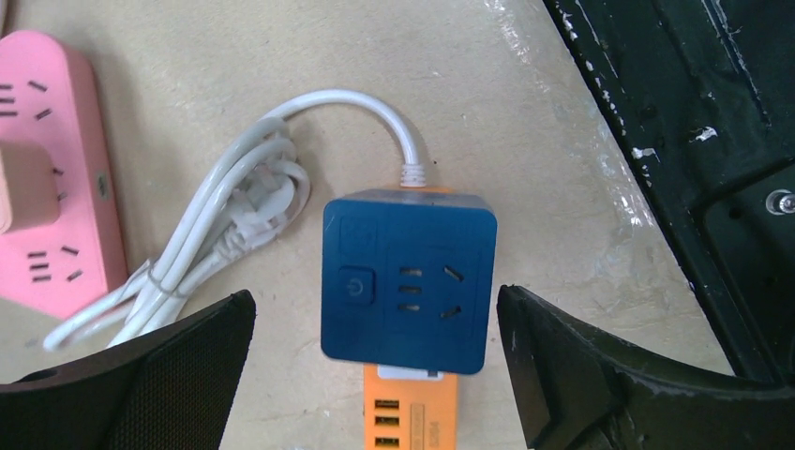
In a camera frame with z pointing forward, is the z-offset from the plug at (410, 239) to the pink socket block at (62, 255) negative or positive? Positive
If the image were rotated 180 degrees, which side of the plug would the pink socket block at (62, 255) be on, left or right? Right
Suppose you list the objects from nearest to farthest relative to the camera. Is the plug listed later than the pink socket block at (62, 255)? No
If the plug were nudged slightly to the right from the camera's view, would the plug and the pink socket block at (62, 255) end up closer together or further apart? Further apart
